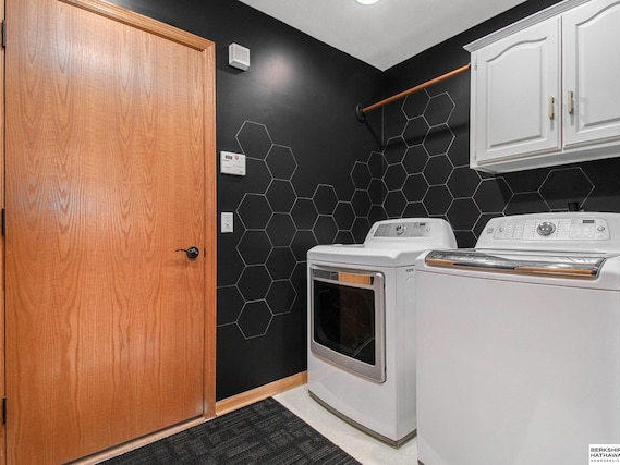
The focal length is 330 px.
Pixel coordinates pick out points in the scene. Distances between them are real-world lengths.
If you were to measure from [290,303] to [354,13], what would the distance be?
1883 millimetres

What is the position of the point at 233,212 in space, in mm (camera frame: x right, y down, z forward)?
(-444, -115, 1950)

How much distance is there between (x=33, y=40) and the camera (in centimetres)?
140

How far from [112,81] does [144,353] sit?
4.30 ft

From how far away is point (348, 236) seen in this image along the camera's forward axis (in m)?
2.56

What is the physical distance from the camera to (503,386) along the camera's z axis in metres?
1.13

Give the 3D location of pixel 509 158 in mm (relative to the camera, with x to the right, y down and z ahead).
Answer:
(1048, -389, 1710)

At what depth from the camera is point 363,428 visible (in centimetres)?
169

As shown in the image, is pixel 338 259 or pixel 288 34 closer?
pixel 338 259

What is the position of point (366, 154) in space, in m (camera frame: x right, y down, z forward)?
(0.46, -0.64, 2.67)

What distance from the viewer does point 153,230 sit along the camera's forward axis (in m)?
1.68

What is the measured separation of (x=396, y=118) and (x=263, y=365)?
2080 mm

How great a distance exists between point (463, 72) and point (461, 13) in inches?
13.2

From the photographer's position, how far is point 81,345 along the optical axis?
1.50 meters

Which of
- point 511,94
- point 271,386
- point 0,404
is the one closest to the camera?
point 0,404

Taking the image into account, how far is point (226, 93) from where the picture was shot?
1.93 m

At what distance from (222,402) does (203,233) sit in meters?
0.96

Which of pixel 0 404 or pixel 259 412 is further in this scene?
pixel 259 412

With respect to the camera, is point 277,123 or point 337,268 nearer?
point 337,268

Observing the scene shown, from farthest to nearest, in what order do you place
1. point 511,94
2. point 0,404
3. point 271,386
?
point 271,386, point 511,94, point 0,404

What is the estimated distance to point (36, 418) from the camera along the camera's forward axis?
1.41m

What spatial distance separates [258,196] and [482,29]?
1.78 m

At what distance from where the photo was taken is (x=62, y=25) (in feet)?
4.77
